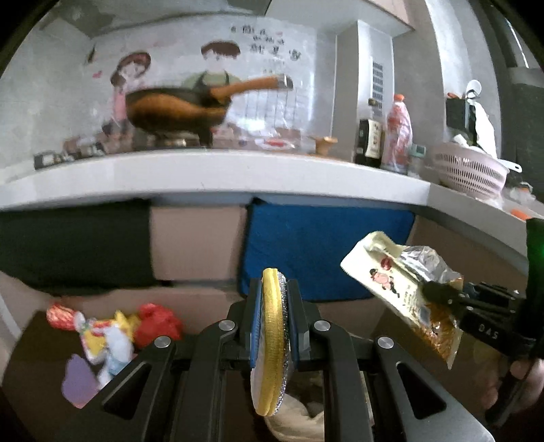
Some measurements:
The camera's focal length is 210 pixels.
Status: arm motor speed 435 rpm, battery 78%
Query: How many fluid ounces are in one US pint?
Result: 16 fluid ounces
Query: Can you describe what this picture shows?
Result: A black gripper on the right holds a shiny packet near a white counter with a wok and bottles on it, while colourful items lie in a pile at the lower left.
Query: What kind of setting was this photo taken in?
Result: It was taken in a kitchen area with a long white counter.
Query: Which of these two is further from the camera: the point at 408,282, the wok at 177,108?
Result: The wok at 177,108
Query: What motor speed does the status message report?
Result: 435 rpm
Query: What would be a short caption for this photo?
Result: Robot gripper holding a shiny packet
